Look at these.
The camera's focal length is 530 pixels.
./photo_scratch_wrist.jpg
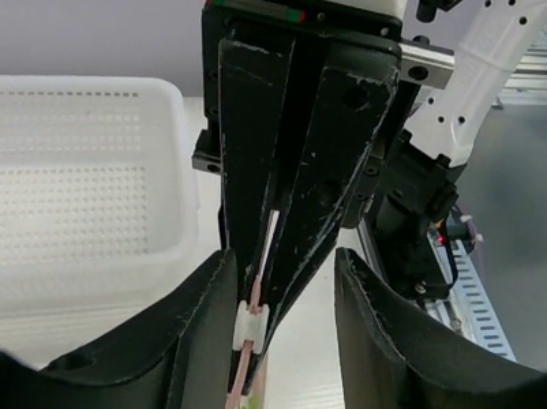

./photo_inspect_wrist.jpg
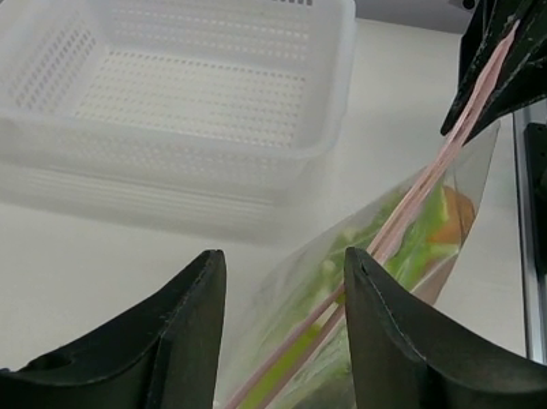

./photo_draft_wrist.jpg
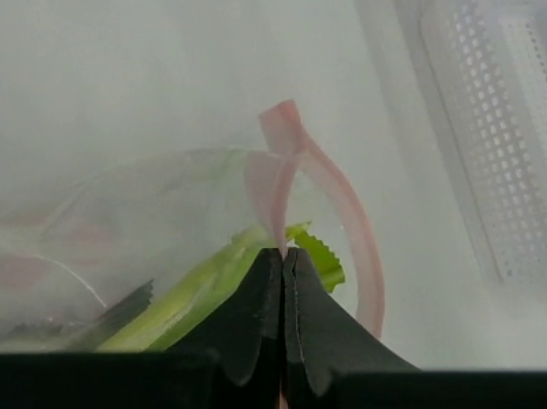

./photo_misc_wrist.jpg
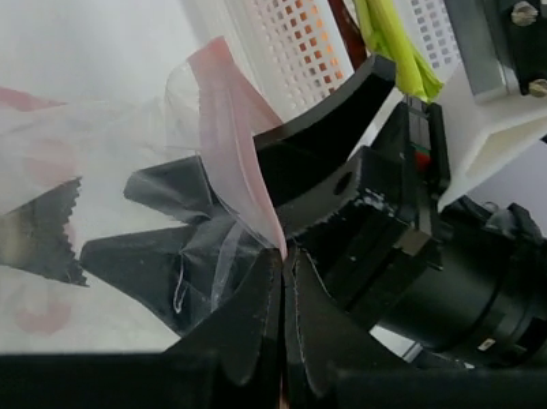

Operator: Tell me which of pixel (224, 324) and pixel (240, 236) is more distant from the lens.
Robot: pixel (240, 236)
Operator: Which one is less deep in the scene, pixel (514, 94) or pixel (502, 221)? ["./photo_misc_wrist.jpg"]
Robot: pixel (514, 94)
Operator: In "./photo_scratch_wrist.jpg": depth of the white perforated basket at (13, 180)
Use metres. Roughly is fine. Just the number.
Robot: 0.63
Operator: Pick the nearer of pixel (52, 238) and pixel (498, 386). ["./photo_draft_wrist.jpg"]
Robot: pixel (498, 386)
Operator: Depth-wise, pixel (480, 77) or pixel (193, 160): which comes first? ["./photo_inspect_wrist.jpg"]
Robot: pixel (480, 77)
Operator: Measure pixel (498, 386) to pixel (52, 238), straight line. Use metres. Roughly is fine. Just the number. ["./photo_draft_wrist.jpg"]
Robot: 0.32
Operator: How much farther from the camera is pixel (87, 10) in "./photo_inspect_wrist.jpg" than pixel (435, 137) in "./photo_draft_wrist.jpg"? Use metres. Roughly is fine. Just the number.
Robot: 0.15
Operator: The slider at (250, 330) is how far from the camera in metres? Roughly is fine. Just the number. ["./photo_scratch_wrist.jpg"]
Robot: 0.18
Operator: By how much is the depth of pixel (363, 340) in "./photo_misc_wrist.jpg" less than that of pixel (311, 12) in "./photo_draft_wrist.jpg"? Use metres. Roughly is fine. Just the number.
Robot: 0.38
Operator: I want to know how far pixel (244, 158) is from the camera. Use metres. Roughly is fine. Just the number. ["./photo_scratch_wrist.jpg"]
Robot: 0.17
